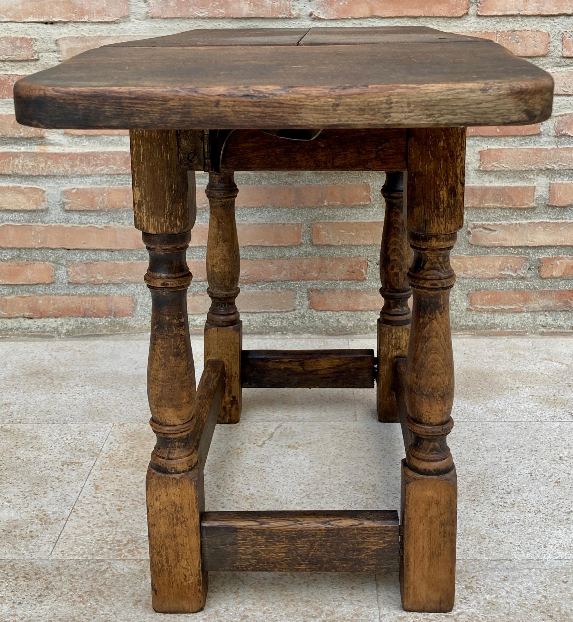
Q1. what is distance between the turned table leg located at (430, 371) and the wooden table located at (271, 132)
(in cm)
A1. Around 27.0 cm

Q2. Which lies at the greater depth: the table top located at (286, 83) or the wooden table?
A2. The wooden table

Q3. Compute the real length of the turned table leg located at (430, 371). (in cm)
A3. Around 45.3 cm

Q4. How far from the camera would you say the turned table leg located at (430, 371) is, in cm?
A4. Around 117.9 cm

